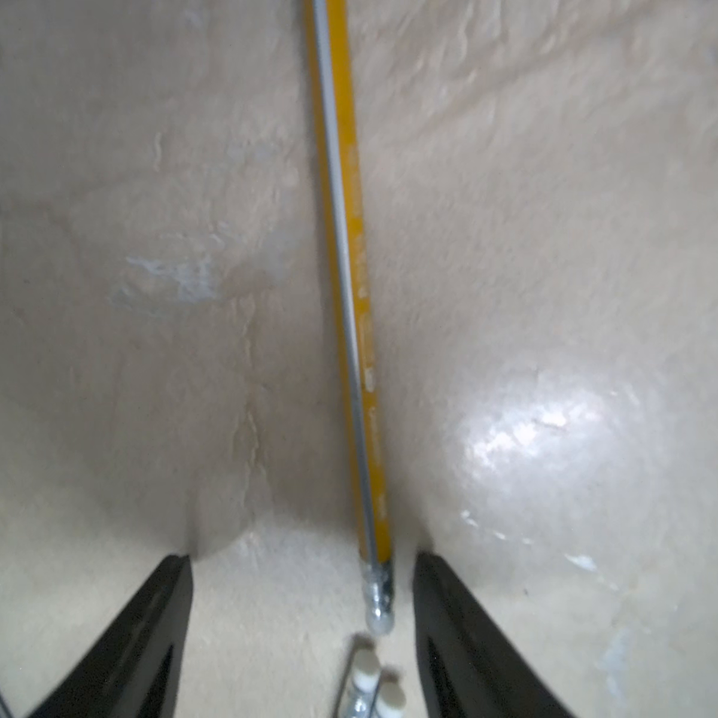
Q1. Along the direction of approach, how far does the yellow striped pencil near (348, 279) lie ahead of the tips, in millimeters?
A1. Still 9 mm.

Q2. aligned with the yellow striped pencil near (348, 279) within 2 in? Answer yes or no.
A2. No

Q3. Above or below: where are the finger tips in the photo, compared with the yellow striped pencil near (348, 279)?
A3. The finger tips appear below the yellow striped pencil near (348, 279) in the photo.

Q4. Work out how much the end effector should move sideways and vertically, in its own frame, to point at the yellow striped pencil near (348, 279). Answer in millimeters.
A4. Shift 7 mm right and 66 mm up.

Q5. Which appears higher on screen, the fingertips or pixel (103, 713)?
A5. The fingertips are higher in the picture.

